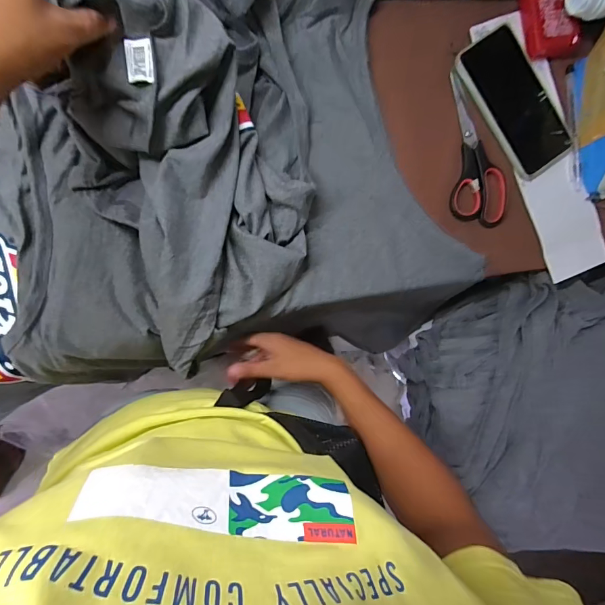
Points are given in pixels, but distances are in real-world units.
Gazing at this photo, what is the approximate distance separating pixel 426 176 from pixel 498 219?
0.333ft

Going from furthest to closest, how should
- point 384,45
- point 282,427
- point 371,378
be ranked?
point 371,378 > point 384,45 > point 282,427

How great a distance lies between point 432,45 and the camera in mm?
473

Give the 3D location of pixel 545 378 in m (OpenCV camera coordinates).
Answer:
(0.321, 0.103, 0.505)

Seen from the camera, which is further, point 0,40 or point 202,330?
point 202,330

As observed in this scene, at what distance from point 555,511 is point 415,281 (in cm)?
40.0

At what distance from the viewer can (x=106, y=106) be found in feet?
1.224

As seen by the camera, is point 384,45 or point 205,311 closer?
point 205,311

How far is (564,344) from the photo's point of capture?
512 mm

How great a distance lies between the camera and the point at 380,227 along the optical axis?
46.6cm

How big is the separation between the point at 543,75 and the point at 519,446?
0.466 metres

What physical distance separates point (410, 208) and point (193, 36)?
0.905 ft

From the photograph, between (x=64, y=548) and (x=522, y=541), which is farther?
(x=522, y=541)

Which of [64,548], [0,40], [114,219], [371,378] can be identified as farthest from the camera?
[371,378]

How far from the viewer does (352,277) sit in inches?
18.28

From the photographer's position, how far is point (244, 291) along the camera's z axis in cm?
41.9

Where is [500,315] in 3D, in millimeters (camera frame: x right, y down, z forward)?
(267, 21, 525)

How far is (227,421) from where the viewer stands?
33.0cm

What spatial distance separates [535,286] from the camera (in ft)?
1.704

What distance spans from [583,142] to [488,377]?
0.310 metres

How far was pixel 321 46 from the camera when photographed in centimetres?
45.8

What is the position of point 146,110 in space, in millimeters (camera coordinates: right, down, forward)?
(-137, -166, 357)

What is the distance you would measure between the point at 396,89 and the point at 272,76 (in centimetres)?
14.5
